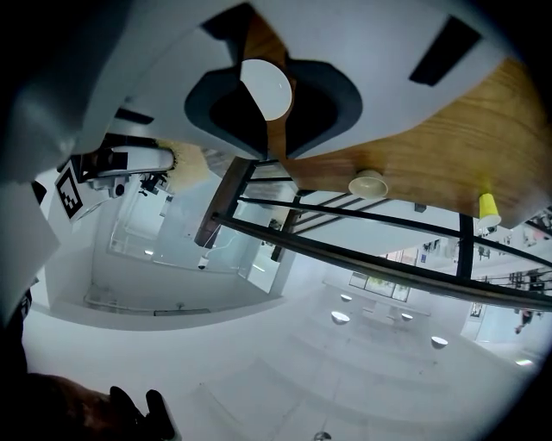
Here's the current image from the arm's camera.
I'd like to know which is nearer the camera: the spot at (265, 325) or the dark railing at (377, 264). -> the dark railing at (377, 264)
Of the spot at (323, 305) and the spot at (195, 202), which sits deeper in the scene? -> the spot at (323, 305)
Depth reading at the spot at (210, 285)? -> approx. 10.4 ft
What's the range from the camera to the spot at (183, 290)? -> approx. 8.3 ft
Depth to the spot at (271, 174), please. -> approx. 7.5 ft
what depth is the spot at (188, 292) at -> approx. 8.6 ft
